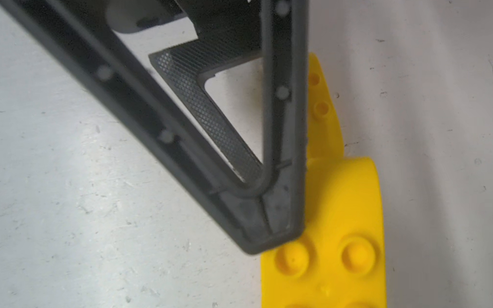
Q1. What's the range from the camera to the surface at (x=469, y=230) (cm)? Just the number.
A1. 17.6

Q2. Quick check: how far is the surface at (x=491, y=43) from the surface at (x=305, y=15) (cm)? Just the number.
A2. 21.4

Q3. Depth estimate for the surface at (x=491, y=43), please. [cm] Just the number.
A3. 20.3

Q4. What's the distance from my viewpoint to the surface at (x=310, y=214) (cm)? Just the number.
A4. 8.4

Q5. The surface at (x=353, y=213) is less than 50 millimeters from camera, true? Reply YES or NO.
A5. NO.

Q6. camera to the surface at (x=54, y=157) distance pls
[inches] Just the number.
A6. 7.7

